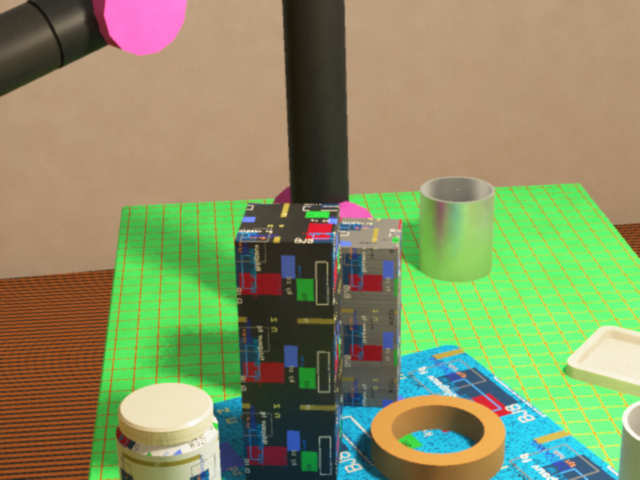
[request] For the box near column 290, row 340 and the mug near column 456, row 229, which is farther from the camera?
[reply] mug
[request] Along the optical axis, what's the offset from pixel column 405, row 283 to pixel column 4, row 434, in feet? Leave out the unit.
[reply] 4.3
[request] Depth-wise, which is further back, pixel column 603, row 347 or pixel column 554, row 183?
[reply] pixel column 554, row 183
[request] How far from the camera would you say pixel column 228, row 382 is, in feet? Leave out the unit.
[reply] 3.9
